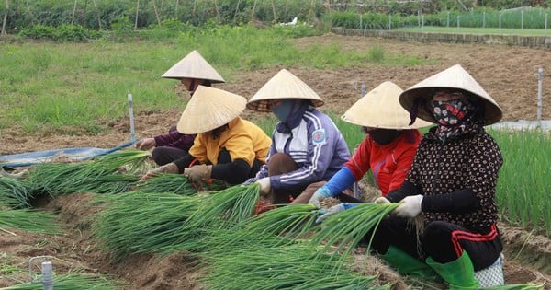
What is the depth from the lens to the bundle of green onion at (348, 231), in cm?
336.5
